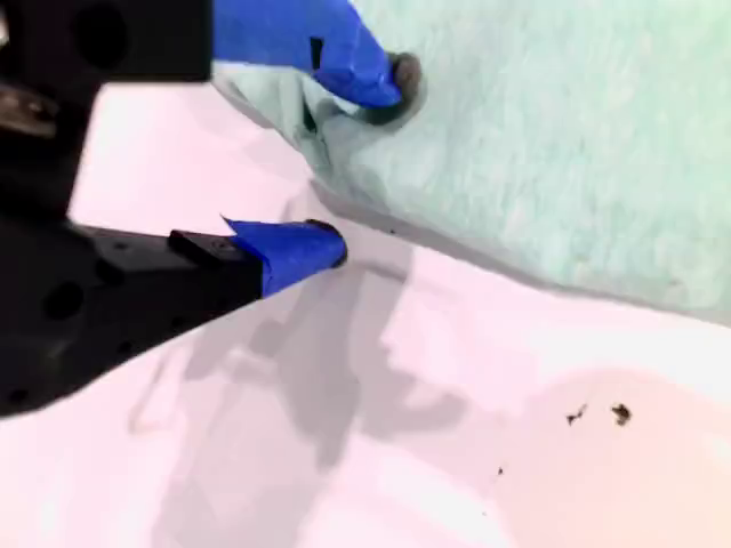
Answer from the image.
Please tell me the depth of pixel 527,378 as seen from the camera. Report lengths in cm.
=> 7.5cm
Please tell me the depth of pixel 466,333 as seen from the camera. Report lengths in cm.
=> 8.2cm
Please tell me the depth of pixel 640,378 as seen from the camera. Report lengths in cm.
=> 6.6cm
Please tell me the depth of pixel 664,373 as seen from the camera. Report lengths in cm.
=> 6.4cm
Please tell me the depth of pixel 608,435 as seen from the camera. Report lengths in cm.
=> 6.7cm
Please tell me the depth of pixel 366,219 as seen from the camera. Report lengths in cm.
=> 9.9cm
